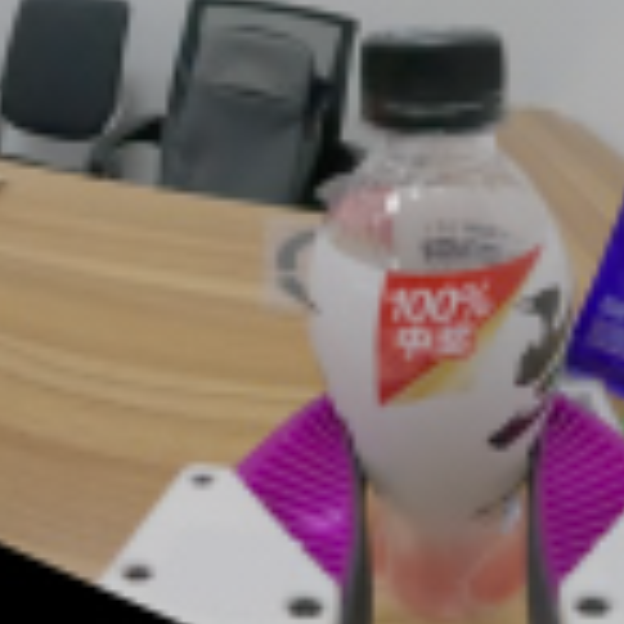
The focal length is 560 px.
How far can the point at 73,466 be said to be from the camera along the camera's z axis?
327mm

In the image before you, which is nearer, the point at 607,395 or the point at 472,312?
the point at 472,312

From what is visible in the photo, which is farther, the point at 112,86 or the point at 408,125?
the point at 112,86

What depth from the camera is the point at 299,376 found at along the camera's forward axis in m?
0.433

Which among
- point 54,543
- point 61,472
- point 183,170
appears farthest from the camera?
point 183,170

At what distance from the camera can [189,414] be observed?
1.265 ft

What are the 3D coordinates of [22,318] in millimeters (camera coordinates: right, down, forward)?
(-243, 21, 424)

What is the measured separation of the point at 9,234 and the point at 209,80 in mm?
748

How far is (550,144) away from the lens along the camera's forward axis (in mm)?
1086

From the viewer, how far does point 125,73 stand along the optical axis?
1.585m

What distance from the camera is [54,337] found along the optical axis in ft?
1.368

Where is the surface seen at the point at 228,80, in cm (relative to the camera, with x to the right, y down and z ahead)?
(-19.4, -47.6, 112.2)

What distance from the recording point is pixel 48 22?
128.2cm

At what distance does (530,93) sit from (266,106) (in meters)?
0.938

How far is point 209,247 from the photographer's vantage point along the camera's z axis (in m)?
0.564

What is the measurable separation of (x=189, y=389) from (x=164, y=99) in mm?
1461

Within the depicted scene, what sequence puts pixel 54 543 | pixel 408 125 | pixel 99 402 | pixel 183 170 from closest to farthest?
pixel 408 125, pixel 54 543, pixel 99 402, pixel 183 170

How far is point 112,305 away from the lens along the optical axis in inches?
18.21

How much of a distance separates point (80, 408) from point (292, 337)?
18.7 cm

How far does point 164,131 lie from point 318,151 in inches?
13.83

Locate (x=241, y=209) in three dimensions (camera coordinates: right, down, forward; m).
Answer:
(-0.083, -0.114, 0.640)

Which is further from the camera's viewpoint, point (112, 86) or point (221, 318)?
point (112, 86)

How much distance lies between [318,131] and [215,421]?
3.092 ft
